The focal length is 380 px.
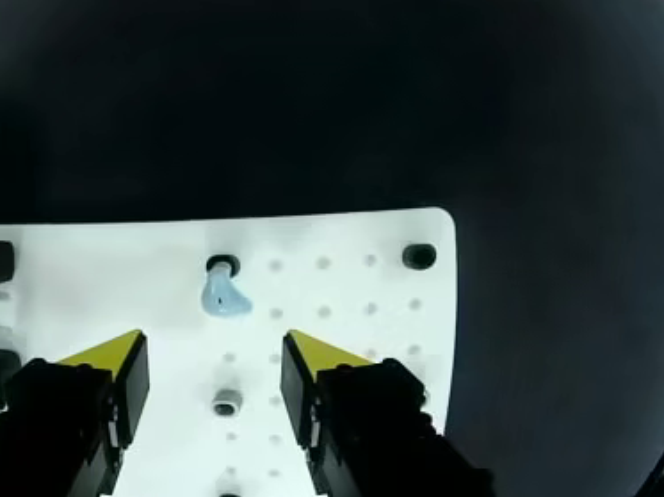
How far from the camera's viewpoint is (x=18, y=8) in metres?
0.147

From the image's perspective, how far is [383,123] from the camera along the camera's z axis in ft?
0.539

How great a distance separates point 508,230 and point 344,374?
118 mm

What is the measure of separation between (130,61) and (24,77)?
77 millimetres

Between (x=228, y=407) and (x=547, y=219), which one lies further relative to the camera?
(x=547, y=219)

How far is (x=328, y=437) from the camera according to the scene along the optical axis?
0.257ft

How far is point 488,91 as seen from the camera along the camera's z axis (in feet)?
0.555

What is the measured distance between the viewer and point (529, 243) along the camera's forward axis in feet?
0.558

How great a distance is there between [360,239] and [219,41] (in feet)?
0.381

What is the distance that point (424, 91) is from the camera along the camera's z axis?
0.166 metres

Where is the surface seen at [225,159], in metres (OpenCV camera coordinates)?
(-0.047, -0.039, 0.158)

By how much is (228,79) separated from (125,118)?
0.055 m

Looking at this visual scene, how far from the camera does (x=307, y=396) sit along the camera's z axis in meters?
0.090

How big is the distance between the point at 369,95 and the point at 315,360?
0.396 feet

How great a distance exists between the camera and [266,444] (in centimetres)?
15.6

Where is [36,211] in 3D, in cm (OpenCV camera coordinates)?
(-15.0, -1.6, 15.0)

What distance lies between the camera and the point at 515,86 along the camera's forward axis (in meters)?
0.171

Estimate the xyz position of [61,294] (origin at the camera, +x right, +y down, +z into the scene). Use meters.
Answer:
(-0.127, 0.027, 0.147)

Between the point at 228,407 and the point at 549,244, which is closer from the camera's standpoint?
the point at 228,407

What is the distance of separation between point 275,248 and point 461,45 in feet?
0.459
